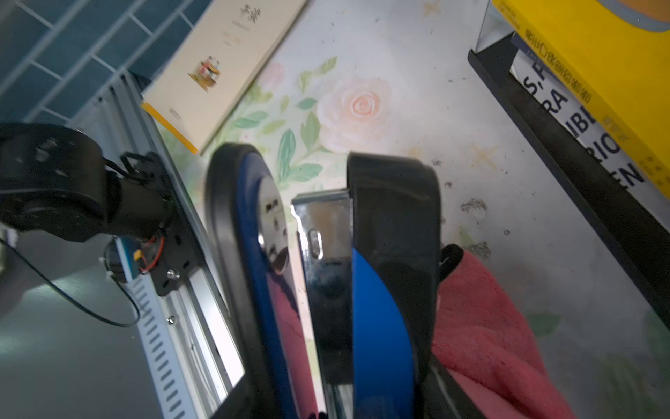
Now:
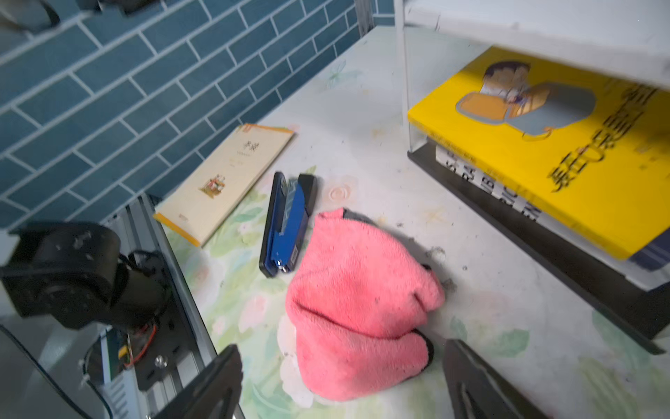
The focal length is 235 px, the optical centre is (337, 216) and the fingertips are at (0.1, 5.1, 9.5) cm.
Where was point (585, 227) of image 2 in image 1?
out of view
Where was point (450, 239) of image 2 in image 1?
[498, 192]
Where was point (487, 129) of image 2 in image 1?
[635, 38]
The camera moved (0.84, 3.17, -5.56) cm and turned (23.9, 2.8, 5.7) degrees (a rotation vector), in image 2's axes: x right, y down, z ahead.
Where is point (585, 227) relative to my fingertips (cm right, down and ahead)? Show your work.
Match in image 1: out of view, so can't triangulate
Depth ≈ 15.5 cm
Right of the camera = (x - centre x) * depth / focal length = (585 - 337) * 15.5 / 235 = 16.4 cm
Down from the camera = (y - centre y) * depth / focal length = (227 - 216) * 15.5 / 235 = 0.7 cm
Offset = (right, down, depth) - fingertips = (16.4, 0.7, 15.5) - (0.1, 5.1, 9.5) = (16.3, -4.4, 6.0) cm
Between the fingers? no
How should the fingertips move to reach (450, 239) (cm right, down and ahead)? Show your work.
Match in image 1: (498, 192)
Lens distortion: small
Corrected for the turn = (498, 192) rotated by (-23.9, -2.8, -5.7) degrees = (488, 276)
Disparity in x = 488 - 450 = 38 px
Pixels from centre = 488 - 337 = 151 px
Depth = (focal length * move right - pixels from centre * move ahead) / disparity = (235 * 0.84 - 151 * (-5.56)) / 38 = (197.4 - (-839.56)) / 38 = 1036.96 / 38 = 27.3 cm
Right of the camera ≈ 13.1 cm
Down from the camera ≈ 2.5 cm
Offset = (right, down, depth) - fingertips = (13.1, 2.5, 27.3) - (0.1, 5.1, 9.5) = (13.0, -2.6, 17.8) cm
Between the fingers? no
